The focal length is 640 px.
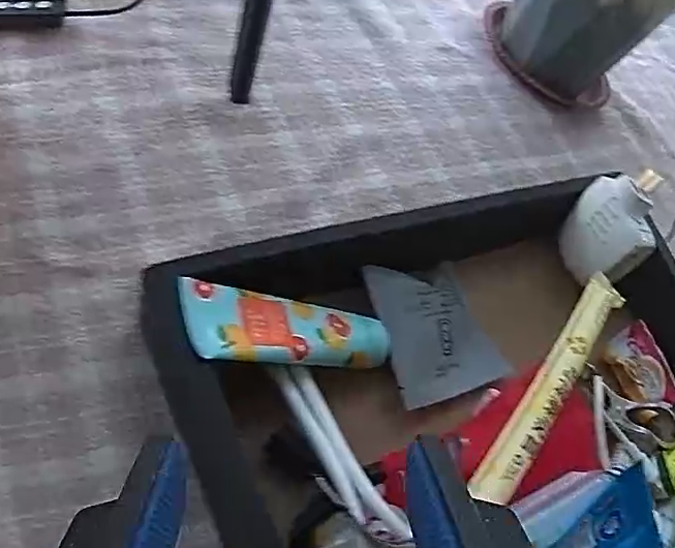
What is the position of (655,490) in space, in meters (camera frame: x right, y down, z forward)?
(0.183, 0.121, 0.314)

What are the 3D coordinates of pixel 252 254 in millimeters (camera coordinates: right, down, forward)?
(-36, -8, 269)

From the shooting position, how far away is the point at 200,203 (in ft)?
1.076

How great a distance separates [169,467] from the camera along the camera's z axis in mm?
104

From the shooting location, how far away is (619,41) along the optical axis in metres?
0.440

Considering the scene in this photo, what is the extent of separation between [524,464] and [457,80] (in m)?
0.309

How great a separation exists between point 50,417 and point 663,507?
13.18 inches

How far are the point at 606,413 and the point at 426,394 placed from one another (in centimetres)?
11.8

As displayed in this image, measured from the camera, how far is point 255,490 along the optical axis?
222mm

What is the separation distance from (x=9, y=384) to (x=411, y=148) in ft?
0.919

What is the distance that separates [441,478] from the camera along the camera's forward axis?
9.9 centimetres

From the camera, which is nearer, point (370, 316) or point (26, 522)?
point (26, 522)

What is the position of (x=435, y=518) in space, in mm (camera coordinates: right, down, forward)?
(16, 38, 92)

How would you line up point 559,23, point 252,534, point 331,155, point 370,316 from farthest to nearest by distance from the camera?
point 559,23 → point 331,155 → point 370,316 → point 252,534

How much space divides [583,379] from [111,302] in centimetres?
26.6

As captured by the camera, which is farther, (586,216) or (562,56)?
(562,56)

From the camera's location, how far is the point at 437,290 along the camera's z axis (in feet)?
1.100

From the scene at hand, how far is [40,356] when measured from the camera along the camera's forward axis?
259 mm

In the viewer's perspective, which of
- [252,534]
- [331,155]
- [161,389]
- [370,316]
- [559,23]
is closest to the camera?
[252,534]

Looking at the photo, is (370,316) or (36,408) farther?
(370,316)

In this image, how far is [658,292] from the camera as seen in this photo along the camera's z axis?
1.263 feet

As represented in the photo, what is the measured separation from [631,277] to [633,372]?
72mm

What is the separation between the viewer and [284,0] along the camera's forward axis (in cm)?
43.7
